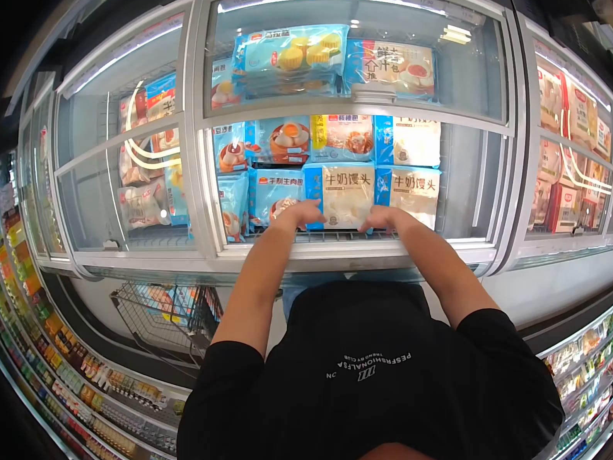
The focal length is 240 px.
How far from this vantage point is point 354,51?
1.809ft

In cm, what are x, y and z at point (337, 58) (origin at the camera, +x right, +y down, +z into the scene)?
(5.9, -41.8, 46.5)

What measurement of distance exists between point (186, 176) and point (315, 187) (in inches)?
15.74

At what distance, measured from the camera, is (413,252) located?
43.9 centimetres

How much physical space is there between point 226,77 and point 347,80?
401 millimetres

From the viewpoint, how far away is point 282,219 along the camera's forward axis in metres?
0.505

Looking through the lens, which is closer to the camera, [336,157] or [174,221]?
[336,157]

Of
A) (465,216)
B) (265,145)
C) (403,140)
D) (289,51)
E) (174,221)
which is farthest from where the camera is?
(174,221)

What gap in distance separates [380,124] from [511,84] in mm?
407

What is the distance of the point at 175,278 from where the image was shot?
2.691ft

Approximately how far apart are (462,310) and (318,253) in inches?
12.84

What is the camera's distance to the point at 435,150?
63.9 centimetres

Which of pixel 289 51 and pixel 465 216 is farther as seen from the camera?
pixel 465 216

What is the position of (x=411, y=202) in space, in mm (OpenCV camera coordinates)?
(331, -91, 699)

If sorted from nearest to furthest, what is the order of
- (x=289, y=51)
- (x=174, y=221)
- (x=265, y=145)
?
(x=289, y=51)
(x=265, y=145)
(x=174, y=221)

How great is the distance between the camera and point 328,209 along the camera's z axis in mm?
736

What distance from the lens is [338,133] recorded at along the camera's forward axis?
2.306 feet

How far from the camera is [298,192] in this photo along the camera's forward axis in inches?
30.30

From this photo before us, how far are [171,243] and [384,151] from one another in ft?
2.649

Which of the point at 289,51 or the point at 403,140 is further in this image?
the point at 403,140

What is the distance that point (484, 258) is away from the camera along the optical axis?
0.477m

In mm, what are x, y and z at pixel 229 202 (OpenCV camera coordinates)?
(-244, -85, 719)

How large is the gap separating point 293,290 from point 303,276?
6.3 centimetres
